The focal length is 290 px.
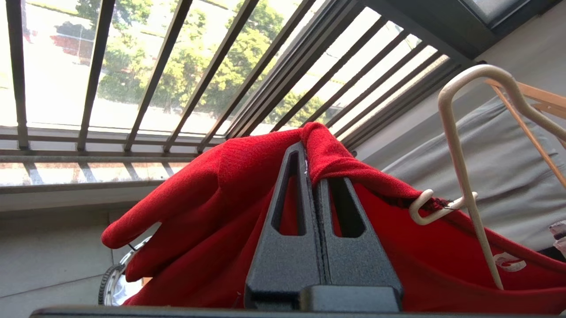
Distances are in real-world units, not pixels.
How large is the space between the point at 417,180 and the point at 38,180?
3.949 feet

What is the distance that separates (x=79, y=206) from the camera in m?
1.10

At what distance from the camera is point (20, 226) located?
3.242 feet

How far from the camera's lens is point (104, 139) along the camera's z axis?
0.96m

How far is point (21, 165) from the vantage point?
0.85 meters

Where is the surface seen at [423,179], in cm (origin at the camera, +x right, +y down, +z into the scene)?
(47.0, 5.4, 96.0)

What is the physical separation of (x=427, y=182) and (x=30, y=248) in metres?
1.37

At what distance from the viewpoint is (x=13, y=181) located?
2.711ft

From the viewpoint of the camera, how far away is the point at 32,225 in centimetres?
100.7

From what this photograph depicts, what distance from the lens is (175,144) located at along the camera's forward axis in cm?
113.6

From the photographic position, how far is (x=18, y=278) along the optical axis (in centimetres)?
93.5

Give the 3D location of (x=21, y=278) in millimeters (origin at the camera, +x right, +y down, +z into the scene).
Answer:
(-863, 382, 937)

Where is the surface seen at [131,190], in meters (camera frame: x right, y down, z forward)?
(-0.574, 0.104, 1.076)

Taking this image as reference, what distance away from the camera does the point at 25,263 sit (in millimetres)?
958
